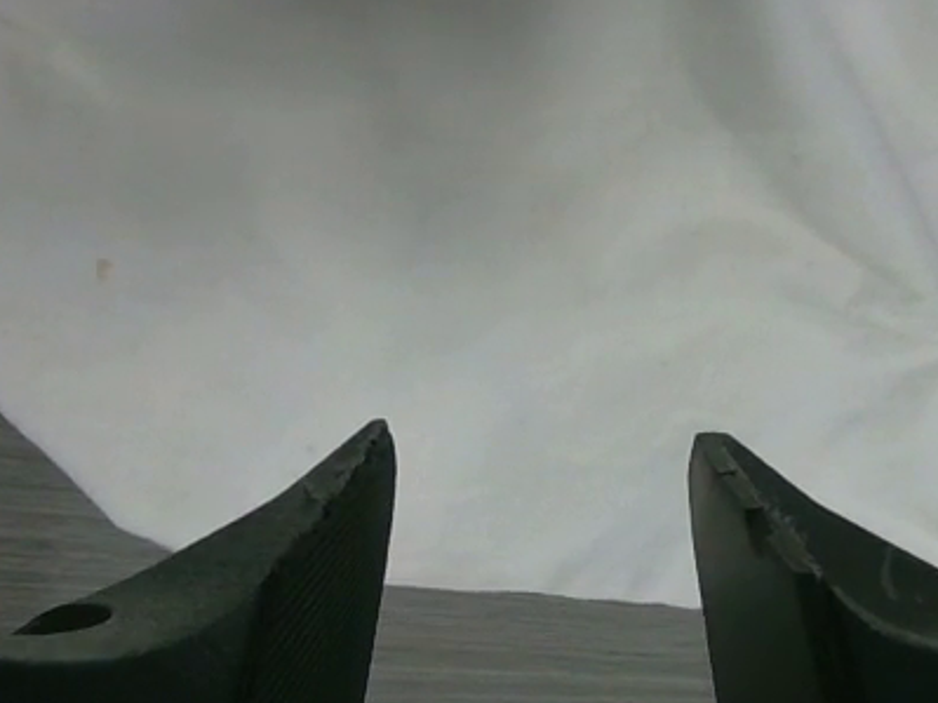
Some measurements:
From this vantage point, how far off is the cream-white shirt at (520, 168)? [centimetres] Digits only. 19.7
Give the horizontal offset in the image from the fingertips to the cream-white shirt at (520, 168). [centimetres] 0.6 to the left
